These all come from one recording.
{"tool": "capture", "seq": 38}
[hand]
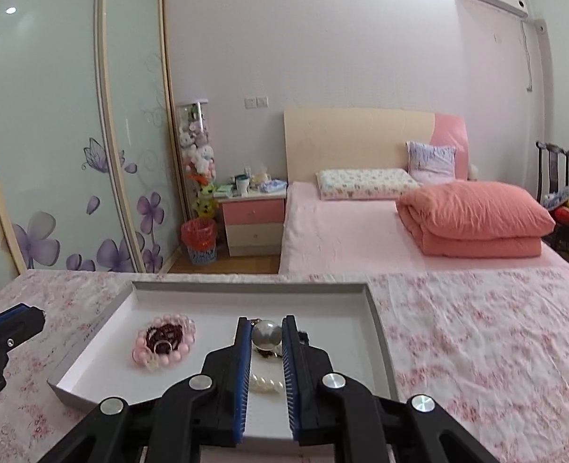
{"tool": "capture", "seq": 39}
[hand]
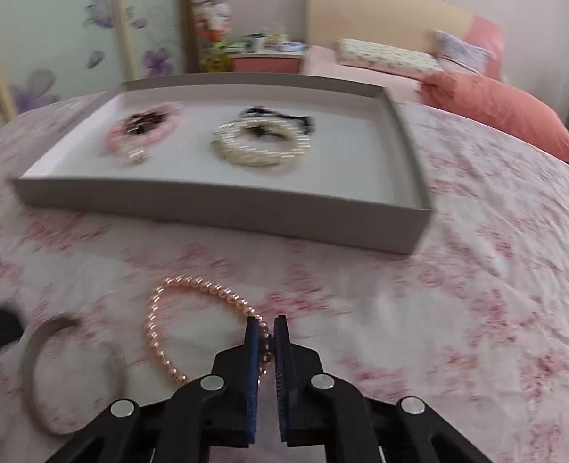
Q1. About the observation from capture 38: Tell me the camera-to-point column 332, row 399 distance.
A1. Point column 332, row 399 appears at a camera distance of 0.06 m.

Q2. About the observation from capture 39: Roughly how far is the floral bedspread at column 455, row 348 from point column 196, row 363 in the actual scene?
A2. Point column 196, row 363 lies at a distance from the floral bedspread at column 455, row 348 of about 0.13 m.

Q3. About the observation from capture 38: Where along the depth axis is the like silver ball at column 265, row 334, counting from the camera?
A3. From the lens, the like silver ball at column 265, row 334 is about 0.12 m away.

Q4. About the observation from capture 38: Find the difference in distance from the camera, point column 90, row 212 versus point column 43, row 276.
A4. The extra depth of point column 90, row 212 over point column 43, row 276 is 0.76 m.

